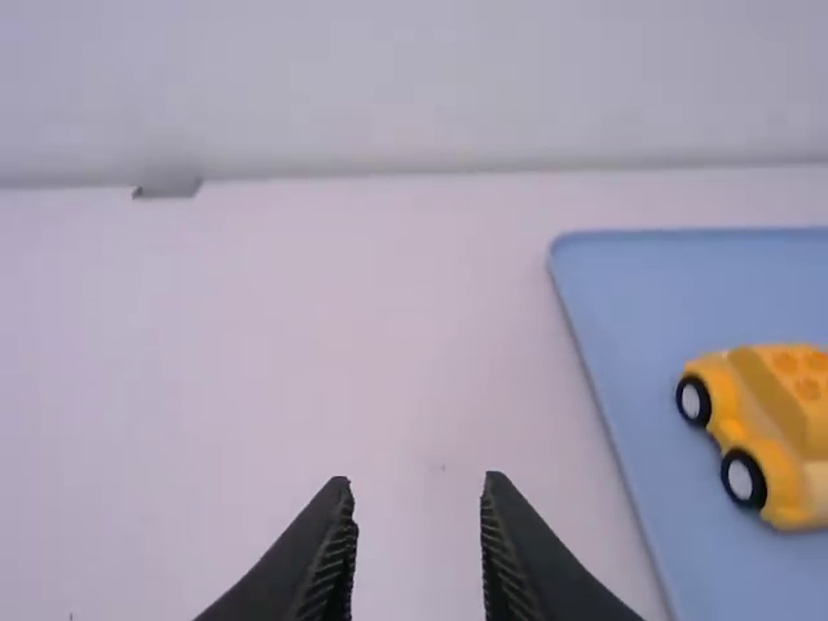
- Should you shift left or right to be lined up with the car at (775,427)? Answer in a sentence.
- In this image, the car at (775,427) sits on the gripper's right.
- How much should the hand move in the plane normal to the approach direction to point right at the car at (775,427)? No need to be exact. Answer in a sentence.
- To center the car at (775,427) on the tool axis, the gripper moves 7 inches to the right and 3 inches down.
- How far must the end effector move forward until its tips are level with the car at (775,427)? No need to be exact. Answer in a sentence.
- Depth-wise, along the approach, the car at (775,427) lies in front of the fingers by 5 inches.
